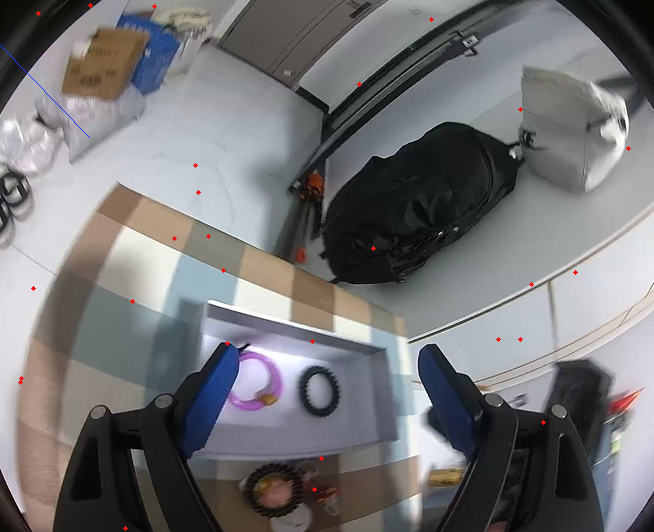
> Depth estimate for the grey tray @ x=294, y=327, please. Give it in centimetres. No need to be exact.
Approx. 19 cm
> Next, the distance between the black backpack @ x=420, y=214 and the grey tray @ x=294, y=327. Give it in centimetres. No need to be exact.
Approx. 34 cm
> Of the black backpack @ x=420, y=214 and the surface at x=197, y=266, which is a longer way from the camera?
The black backpack @ x=420, y=214
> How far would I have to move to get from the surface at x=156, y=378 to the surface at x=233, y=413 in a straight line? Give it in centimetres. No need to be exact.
Approx. 7 cm
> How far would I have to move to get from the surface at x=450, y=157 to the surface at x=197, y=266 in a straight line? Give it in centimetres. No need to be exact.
Approx. 45 cm
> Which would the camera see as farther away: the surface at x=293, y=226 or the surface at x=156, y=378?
The surface at x=293, y=226
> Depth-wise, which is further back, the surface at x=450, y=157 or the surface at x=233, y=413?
The surface at x=450, y=157
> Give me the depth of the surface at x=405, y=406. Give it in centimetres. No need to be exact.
Approx. 31 cm
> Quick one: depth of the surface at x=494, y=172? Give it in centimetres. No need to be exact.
Approx. 37 cm
